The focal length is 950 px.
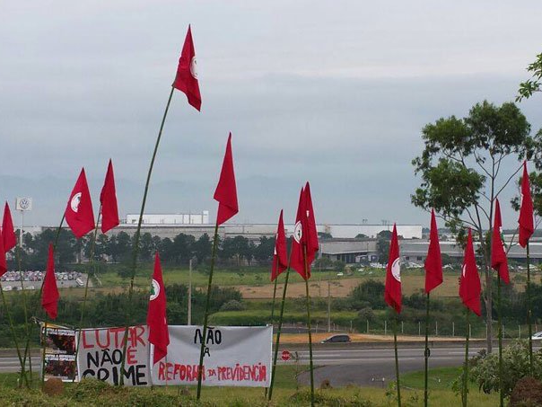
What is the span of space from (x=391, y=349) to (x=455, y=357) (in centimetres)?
334

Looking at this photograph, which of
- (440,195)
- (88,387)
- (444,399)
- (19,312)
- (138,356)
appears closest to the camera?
(88,387)

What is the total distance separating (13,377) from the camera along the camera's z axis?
78.4ft

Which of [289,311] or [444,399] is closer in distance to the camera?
[444,399]

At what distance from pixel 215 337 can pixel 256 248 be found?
184ft

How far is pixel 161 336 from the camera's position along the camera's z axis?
562 inches

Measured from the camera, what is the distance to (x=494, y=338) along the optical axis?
3879cm

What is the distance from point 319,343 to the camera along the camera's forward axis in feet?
132

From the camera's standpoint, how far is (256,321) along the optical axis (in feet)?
135

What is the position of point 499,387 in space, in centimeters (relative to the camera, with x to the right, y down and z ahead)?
(432, 348, 1799)

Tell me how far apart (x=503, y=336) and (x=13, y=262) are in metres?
43.7

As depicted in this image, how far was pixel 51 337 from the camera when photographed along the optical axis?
60.4 feet

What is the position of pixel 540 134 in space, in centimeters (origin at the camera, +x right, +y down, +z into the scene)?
(912, -234, 3220)

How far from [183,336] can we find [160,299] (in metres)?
2.75

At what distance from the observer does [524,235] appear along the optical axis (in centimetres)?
1539

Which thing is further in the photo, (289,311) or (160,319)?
(289,311)

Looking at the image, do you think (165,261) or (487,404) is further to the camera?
(165,261)

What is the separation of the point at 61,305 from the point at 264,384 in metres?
28.1

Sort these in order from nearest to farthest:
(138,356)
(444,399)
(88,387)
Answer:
(88,387) → (138,356) → (444,399)

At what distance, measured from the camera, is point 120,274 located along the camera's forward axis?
205 feet

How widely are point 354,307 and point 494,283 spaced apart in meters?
10.1

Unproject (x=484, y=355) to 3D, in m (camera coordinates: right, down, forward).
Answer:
(4.57, 3.25, 20.38)

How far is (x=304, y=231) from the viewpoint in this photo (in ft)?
47.1
